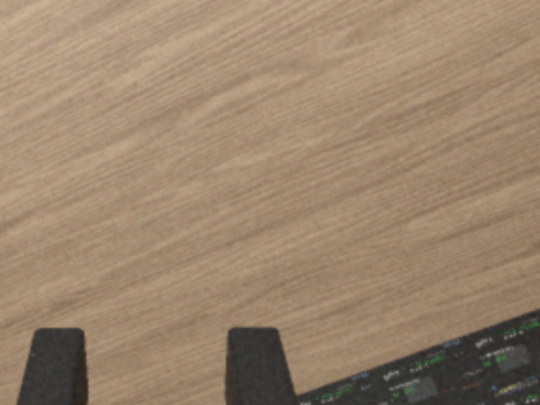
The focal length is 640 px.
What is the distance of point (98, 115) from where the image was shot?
15.41 inches

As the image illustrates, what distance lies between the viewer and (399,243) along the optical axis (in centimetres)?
47.8

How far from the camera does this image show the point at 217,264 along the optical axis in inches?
18.16

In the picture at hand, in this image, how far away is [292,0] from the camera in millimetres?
380

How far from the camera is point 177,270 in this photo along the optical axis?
1.503ft

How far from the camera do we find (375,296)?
1.632ft

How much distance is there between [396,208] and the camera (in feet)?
1.519

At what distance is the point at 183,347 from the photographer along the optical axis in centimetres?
49.3

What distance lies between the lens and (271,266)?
1.541ft
